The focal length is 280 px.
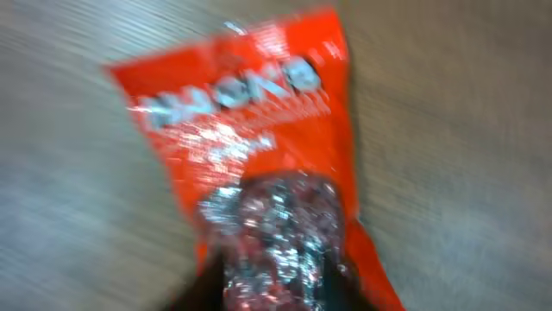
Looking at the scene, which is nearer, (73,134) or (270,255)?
(270,255)

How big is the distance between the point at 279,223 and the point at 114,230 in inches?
4.54

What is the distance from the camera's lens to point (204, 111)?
125mm

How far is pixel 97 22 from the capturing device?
6.15 inches

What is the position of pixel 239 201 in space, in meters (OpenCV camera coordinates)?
(-0.014, 0.020, 0.118)

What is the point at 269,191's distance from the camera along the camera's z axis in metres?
0.12

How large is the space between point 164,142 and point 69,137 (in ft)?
0.26

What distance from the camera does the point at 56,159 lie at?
16.6cm

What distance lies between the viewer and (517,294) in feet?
0.53

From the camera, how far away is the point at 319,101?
125 millimetres

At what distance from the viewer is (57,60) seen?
16.0 centimetres

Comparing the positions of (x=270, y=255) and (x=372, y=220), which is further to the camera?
(x=372, y=220)

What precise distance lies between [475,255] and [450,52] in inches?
4.52

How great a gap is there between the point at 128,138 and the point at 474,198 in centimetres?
20.1

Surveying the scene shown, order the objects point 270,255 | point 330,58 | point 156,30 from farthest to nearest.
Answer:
1. point 156,30
2. point 330,58
3. point 270,255

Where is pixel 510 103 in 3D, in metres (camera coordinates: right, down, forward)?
(0.128, -0.028, 0.149)

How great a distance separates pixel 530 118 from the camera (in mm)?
150
